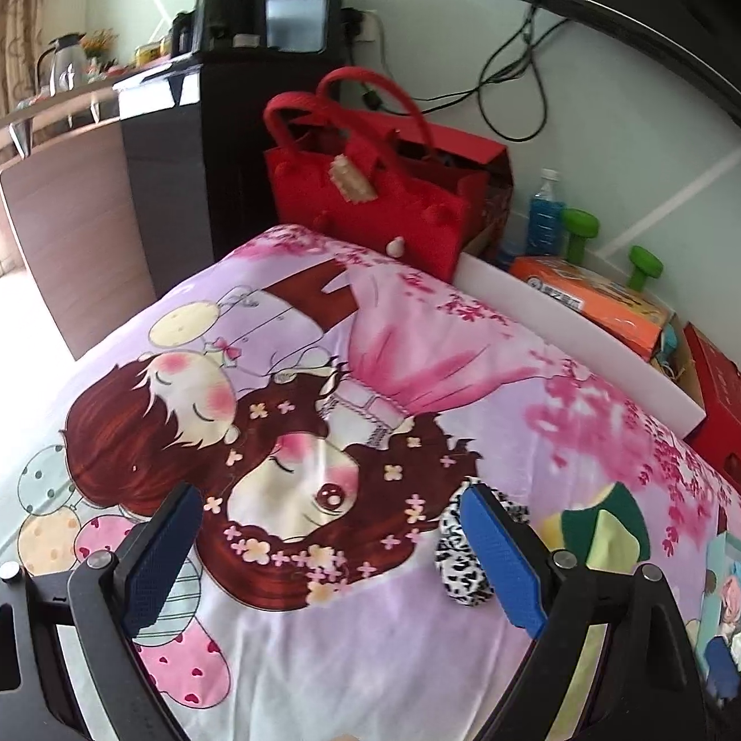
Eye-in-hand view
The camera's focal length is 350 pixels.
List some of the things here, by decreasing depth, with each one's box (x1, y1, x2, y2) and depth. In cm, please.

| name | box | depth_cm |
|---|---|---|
| blue liquid bottle | [526, 169, 565, 256] | 50.0 |
| green dumbbell | [561, 209, 600, 266] | 42.9 |
| red handbag | [264, 92, 478, 282] | 38.4 |
| black cabinet | [117, 49, 339, 298] | 37.8 |
| red box | [292, 111, 514, 262] | 33.5 |
| orange cardboard box | [510, 257, 671, 361] | 31.1 |
| leopard print cloth | [435, 477, 530, 606] | 17.1 |

